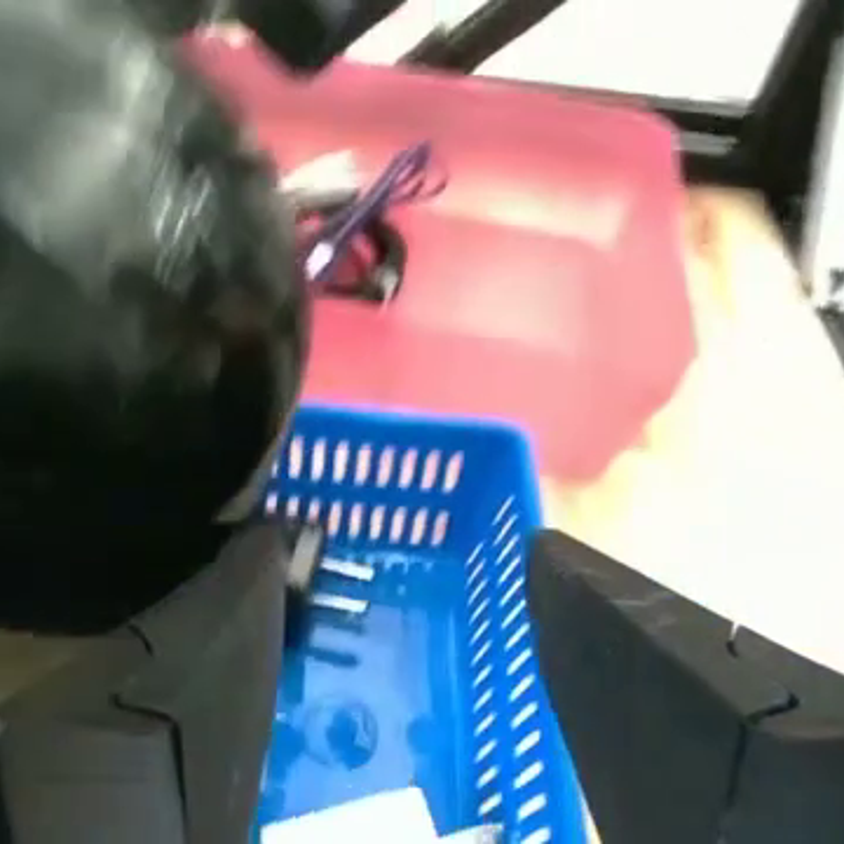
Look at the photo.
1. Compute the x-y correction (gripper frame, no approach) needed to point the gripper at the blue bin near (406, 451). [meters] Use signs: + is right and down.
[0.010, 0.030]
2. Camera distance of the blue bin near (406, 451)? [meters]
0.231
